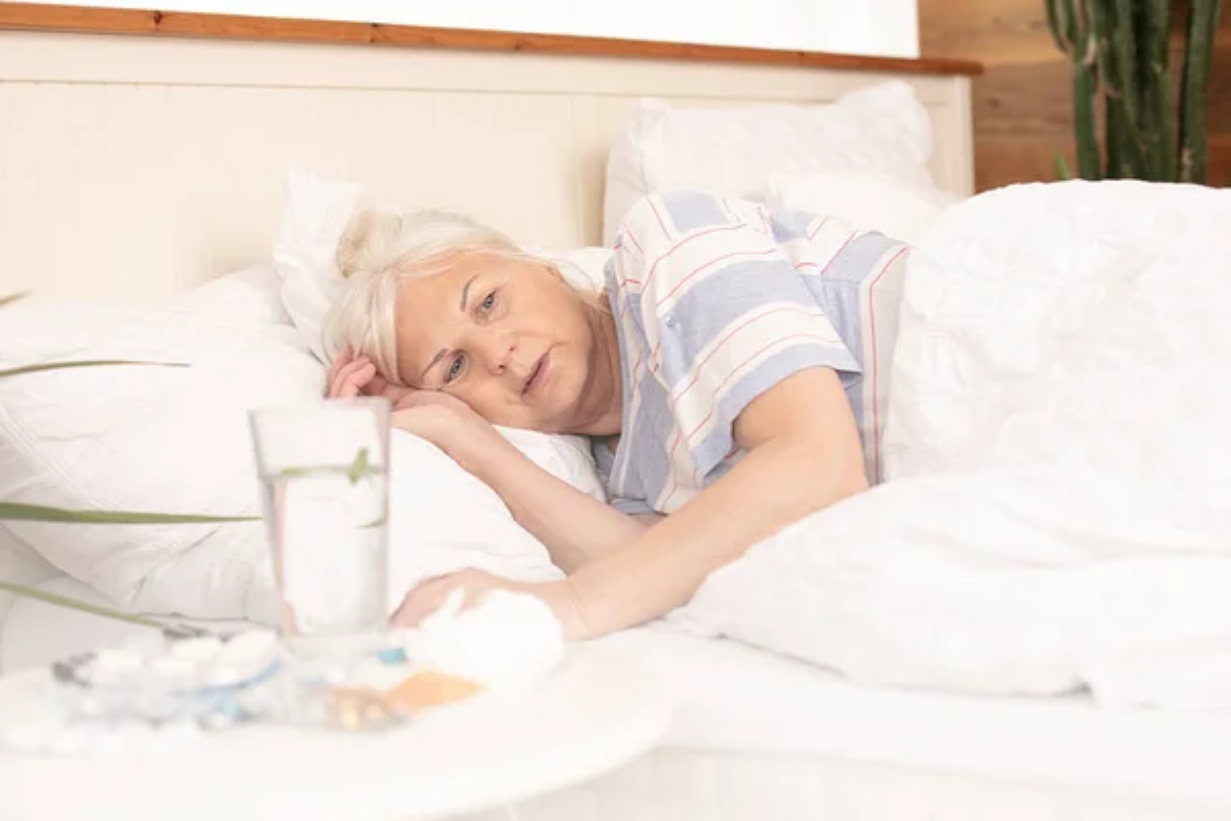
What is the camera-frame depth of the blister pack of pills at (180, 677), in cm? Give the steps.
Edge pixels: (55, 680), (282, 660)
True span across the view ≈ 14.3 cm
Apparent span = √((282 - 55)² + (680 - 660)²) = 228 px
Focal length ≈ 1810 px
Distance from the camera = focal length · true span / apparent span = 1810 · 14.3 / 228 = 113.5 cm
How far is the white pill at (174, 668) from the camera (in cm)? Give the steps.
Edge pixels: (154, 662), (193, 671)
True span across the view ≈ 2.5 cm
Apparent span = √((193 - 154)² + (671 - 662)²) = 40 px
Distance from the camera = focal length · true span / apparent span = 1810 · 2.5 / 40 = 113.1 cm
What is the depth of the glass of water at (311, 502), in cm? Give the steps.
Edge pixels: (319, 400), (336, 633)
True span across the view ≈ 15.4 cm
Apparent span = √((336 - 319)² + (633 - 400)²) = 234 px
Distance from the camera = focal length · true span / apparent span = 1810 · 15.4 / 234 = 119.1 cm
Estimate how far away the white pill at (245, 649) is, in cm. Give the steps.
Edge pixels: (220, 651), (276, 644)
True span across the view ≈ 3.7 cm
Apparent span = √((276 - 220)² + (651 - 644)²) = 56 px
Distance from the camera = focal length · true span / apparent span = 1810 · 3.7 / 56 = 119.6 cm
